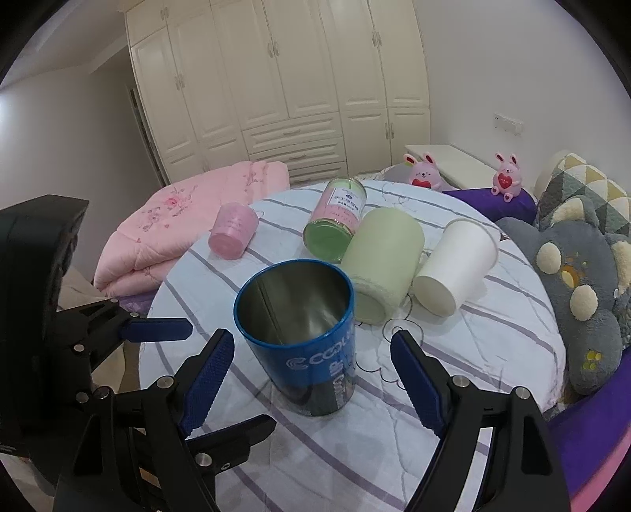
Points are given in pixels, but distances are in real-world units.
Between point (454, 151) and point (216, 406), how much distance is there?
1819 millimetres

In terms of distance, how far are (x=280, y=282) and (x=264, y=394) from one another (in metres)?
0.109

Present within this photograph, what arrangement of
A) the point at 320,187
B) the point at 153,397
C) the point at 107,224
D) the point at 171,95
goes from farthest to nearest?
1. the point at 107,224
2. the point at 171,95
3. the point at 320,187
4. the point at 153,397

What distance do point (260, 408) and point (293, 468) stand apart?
0.060 metres

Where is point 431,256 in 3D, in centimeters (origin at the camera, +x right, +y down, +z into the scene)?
(11.6, -1.4, 21.6)

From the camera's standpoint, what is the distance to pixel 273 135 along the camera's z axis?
5.602 ft

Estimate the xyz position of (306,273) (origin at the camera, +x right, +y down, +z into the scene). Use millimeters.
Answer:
(-3, 2, 147)

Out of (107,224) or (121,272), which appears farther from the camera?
(107,224)

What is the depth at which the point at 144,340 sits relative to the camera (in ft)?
0.454

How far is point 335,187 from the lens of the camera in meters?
0.327

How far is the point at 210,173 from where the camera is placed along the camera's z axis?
1.355 metres

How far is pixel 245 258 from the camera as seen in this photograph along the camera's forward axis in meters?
0.344

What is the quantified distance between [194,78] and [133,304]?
1.707 metres

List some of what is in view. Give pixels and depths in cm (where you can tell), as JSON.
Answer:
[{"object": "grey plush cushion", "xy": [580, 284]}, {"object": "pink quilt", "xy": [178, 221], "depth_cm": 89.0}]

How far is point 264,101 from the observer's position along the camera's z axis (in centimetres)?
151.8

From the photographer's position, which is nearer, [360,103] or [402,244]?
[402,244]

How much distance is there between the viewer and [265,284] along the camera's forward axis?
146 millimetres

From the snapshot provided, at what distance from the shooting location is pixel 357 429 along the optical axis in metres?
0.152
